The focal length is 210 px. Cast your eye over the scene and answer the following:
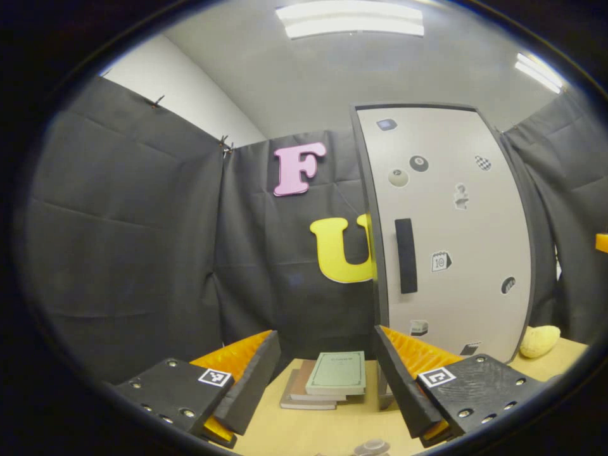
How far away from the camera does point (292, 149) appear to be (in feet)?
3.714

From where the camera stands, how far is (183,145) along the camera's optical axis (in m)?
0.887

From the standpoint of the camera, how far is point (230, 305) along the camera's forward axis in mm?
916

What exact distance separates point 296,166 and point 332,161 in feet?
0.650

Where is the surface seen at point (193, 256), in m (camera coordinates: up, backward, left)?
(-0.151, -0.859, 0.532)

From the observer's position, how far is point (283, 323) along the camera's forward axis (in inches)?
34.05

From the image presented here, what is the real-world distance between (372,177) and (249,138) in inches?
88.02

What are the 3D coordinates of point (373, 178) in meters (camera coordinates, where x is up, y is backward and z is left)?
(0.124, -0.415, -0.152)

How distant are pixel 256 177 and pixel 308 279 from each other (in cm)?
70.0

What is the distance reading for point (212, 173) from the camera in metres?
1.092

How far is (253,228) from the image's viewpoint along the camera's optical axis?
1026 mm

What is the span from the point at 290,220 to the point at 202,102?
1612 millimetres

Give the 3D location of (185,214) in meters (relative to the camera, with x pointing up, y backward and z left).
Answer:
(0.077, -0.869, 0.583)

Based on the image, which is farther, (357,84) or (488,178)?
(357,84)

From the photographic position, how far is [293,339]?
32.89 inches

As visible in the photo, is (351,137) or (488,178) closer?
(488,178)

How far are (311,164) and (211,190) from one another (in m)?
0.590

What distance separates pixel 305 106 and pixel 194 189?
2.029 metres

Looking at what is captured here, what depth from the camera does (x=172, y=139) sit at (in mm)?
811

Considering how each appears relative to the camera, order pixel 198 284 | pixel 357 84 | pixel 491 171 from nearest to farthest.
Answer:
1. pixel 491 171
2. pixel 198 284
3. pixel 357 84

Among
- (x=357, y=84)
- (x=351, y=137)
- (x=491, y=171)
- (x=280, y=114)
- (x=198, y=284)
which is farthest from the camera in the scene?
(x=280, y=114)

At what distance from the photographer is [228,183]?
111.7 centimetres

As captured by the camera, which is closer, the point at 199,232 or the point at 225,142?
the point at 199,232
